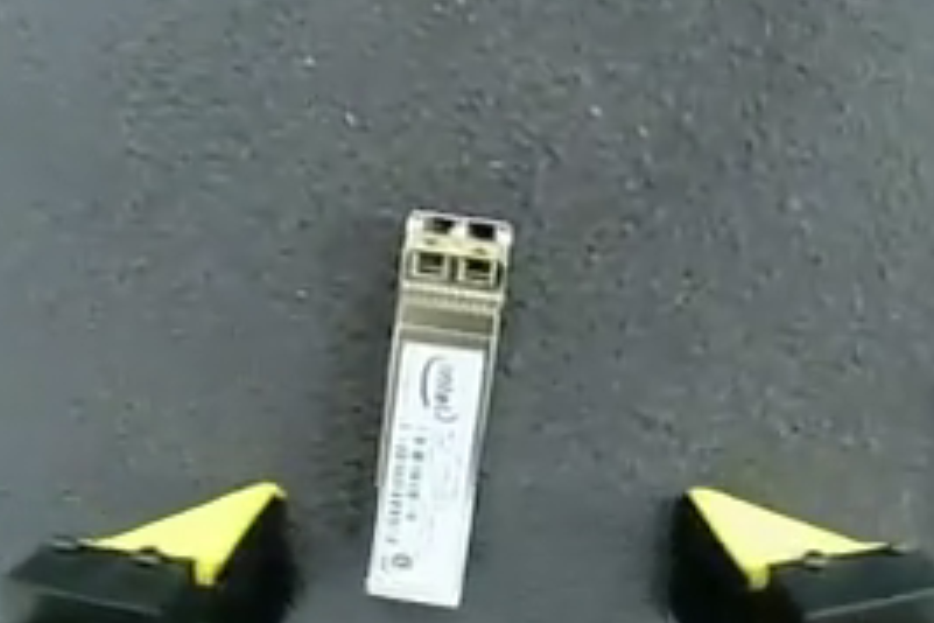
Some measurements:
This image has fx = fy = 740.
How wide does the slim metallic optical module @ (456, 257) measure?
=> 14 millimeters
